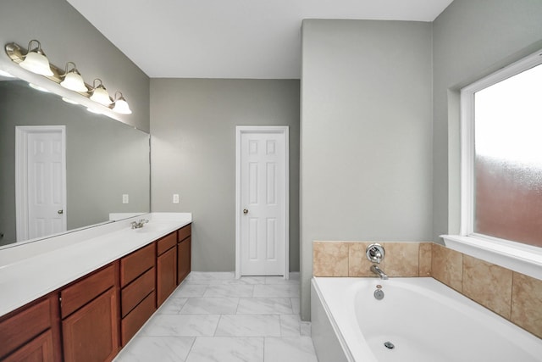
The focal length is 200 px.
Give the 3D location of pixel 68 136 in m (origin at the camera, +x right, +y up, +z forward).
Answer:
(-1.57, 0.34, 1.58)

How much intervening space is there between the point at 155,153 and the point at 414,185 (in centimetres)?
297

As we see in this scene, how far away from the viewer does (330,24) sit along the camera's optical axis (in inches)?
70.2

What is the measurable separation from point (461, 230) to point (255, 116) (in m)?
2.41

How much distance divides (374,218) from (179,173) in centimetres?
237

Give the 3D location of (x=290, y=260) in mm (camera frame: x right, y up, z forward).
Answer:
(269, -1074, 2756)

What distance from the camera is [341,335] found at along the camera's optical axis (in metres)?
1.07

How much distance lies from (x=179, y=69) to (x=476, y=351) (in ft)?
11.7

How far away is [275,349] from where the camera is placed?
160cm

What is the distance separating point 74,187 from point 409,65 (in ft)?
9.81

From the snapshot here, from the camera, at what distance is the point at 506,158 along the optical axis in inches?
51.9

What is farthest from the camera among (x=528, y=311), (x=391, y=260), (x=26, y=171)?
(x=391, y=260)

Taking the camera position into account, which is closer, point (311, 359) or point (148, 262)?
point (311, 359)

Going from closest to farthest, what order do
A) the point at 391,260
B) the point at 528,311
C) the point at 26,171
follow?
the point at 528,311
the point at 26,171
the point at 391,260

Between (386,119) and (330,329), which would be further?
(386,119)

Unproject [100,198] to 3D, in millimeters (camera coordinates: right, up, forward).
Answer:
(-1594, -166, 1907)

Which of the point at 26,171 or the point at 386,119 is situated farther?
the point at 386,119

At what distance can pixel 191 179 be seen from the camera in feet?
8.97

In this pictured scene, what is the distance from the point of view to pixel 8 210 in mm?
1231

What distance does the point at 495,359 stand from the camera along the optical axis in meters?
1.10

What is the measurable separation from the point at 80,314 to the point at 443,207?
2.59m

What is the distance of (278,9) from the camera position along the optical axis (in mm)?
1656

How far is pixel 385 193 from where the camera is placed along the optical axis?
5.88ft
